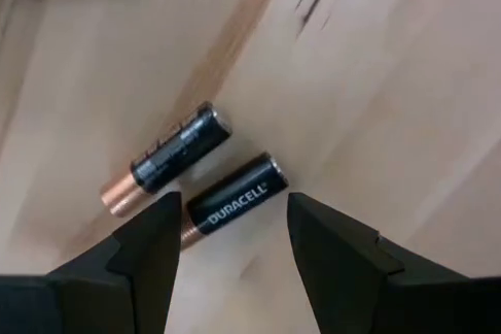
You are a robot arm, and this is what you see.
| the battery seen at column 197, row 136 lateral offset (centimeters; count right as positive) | -1.4 |
